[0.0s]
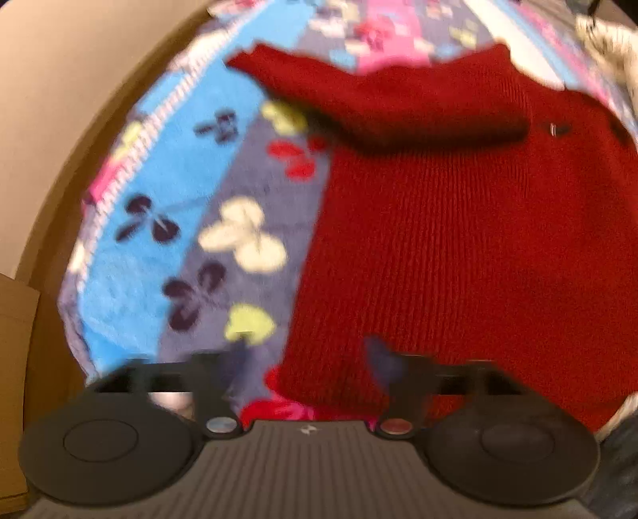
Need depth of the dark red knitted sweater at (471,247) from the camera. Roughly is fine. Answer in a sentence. Measured from the camera, the dark red knitted sweater at (471,247) is 9 inches away.
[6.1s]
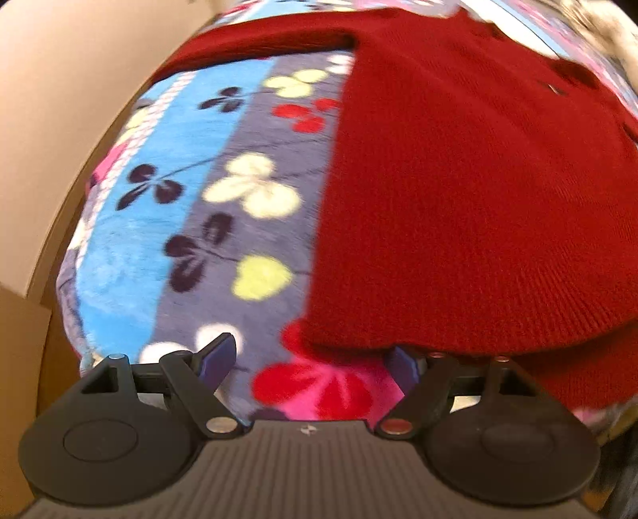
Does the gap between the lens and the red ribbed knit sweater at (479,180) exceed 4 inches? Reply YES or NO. YES.
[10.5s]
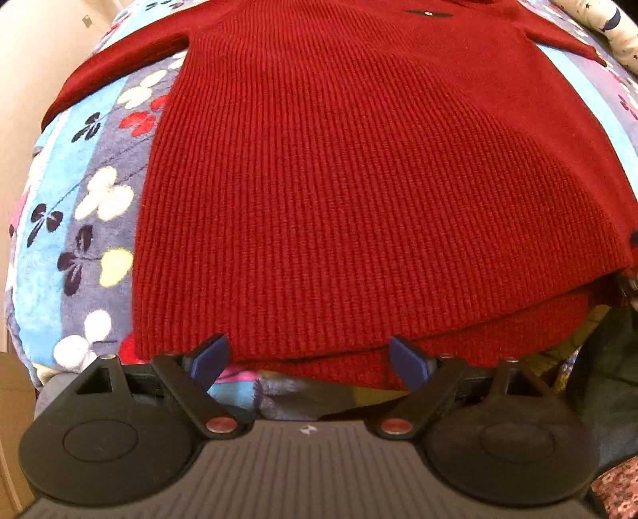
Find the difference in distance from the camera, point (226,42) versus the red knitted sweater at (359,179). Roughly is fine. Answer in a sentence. Relative to the camera, point (226,42) is deeper than the red knitted sweater at (359,179) by 3 inches.
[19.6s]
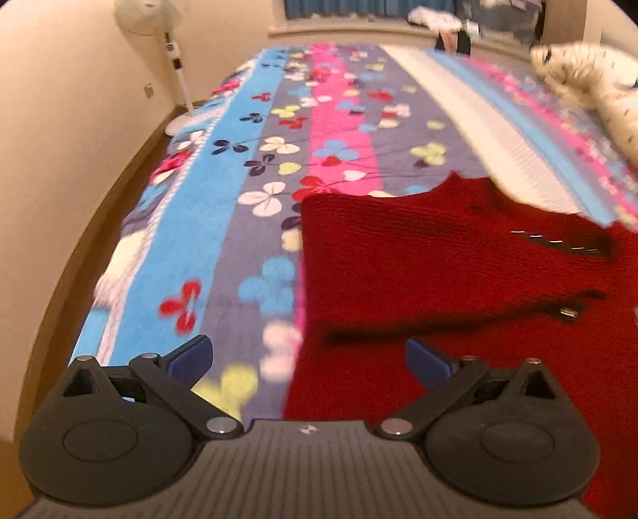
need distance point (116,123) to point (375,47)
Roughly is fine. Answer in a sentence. The distance separating point (116,123) and point (375,47) is roughly 53 inches.
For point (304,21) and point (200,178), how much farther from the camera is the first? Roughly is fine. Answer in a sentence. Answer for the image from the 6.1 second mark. Along the optical axis, point (304,21) is offset behind point (200,178) by 4 inches.
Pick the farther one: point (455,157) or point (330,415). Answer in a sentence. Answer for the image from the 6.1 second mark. In terms of distance to the camera, between point (455,157) and point (330,415) the larger belongs to point (455,157).
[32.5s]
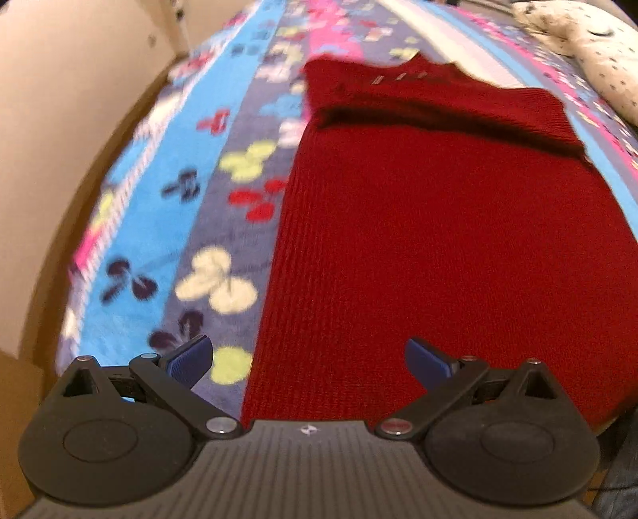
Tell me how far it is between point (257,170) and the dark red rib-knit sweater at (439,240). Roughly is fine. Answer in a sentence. The dark red rib-knit sweater at (439,240) lies at a distance from point (257,170) of about 8 inches.
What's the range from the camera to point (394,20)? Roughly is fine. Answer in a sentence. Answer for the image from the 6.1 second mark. Seen from the camera, point (394,20) lies at a depth of 13 inches.
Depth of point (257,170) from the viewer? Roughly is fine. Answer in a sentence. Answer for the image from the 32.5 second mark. The z-distance from the camera to point (257,170) is 12 inches.
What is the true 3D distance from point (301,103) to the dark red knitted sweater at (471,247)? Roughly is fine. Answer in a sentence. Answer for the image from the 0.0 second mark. Taking depth into account, point (301,103) and the dark red knitted sweater at (471,247) are 9 inches apart.
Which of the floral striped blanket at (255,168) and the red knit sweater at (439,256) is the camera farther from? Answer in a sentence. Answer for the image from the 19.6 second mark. Checking the floral striped blanket at (255,168) against the red knit sweater at (439,256), the farther from the camera turns out to be the floral striped blanket.
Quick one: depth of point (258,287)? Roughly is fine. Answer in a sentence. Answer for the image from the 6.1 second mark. The distance between the lens and point (258,287) is 8 inches.
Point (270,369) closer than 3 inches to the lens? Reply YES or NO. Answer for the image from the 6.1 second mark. NO.
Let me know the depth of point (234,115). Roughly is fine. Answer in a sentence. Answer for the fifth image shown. Looking through the camera, point (234,115) is about 15 inches away.
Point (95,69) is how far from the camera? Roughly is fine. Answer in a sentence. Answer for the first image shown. Point (95,69) is at a depth of 31 inches.
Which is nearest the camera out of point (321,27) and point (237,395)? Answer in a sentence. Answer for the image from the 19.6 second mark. Measured from the camera, the closer of point (321,27) and point (237,395) is point (237,395).
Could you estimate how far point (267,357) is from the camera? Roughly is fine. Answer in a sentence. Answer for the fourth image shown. Point (267,357) is at a depth of 11 inches.
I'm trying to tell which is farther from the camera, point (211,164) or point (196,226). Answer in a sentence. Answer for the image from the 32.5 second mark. Of point (211,164) and point (196,226), the one with the larger depth is point (211,164).
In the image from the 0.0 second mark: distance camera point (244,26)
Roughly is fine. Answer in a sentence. The scene depth at point (244,26) is 15 inches.
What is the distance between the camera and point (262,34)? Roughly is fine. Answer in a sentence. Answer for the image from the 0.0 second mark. Along the camera's viewing axis, point (262,34) is 15 inches out.
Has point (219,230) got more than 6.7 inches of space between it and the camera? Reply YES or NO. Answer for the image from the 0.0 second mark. YES.
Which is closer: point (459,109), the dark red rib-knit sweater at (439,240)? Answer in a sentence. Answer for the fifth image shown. Comparing point (459,109) with the dark red rib-knit sweater at (439,240), the nearer to the camera is the dark red rib-knit sweater at (439,240).
